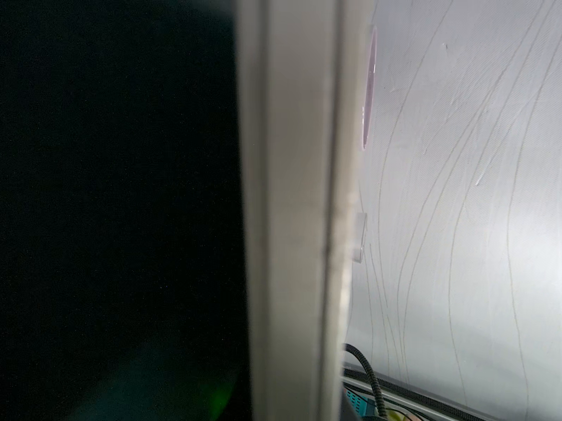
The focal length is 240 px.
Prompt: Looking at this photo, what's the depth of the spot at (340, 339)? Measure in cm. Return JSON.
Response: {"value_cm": 6.3}

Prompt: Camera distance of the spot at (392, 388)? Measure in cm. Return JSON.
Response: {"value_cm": 50.6}

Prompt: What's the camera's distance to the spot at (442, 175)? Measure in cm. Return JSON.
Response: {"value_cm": 37.2}

